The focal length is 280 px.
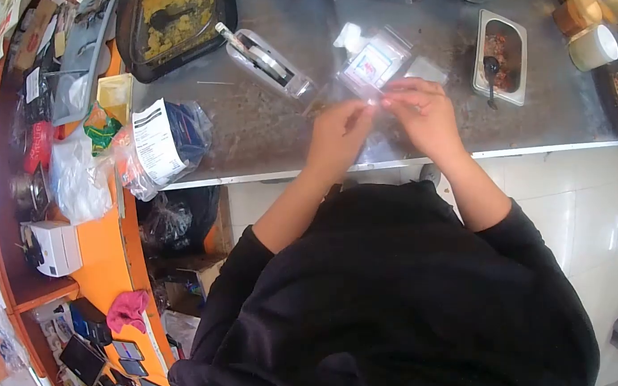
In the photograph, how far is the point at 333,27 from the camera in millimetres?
503

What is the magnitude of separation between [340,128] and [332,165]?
0.158ft

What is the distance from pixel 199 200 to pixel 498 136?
49.17 inches

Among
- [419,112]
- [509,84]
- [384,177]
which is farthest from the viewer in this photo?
[384,177]

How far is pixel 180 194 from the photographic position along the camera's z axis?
1.200 meters

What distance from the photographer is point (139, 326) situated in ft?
2.160

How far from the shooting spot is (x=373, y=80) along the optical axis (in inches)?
18.82

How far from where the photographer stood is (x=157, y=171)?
454mm

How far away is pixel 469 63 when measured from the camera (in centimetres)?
45.2

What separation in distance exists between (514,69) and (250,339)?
0.635 meters

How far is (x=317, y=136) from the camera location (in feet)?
1.179

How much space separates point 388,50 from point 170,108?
0.437m

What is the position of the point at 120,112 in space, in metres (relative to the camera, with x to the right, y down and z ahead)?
(-0.495, -0.194, 0.570)

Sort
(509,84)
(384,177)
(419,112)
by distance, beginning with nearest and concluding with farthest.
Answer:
(419,112) < (509,84) < (384,177)

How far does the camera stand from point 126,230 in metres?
0.672

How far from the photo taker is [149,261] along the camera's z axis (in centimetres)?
116.1

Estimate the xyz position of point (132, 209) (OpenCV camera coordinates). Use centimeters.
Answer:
(-52.7, 5.7, 69.6)

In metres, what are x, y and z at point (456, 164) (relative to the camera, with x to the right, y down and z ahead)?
(0.182, -0.034, 0.307)

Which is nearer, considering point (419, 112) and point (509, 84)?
point (419, 112)

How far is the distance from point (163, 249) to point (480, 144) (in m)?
1.353

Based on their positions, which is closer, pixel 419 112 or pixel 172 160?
pixel 419 112

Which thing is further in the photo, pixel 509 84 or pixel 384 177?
pixel 384 177

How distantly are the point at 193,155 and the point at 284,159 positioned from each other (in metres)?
0.186
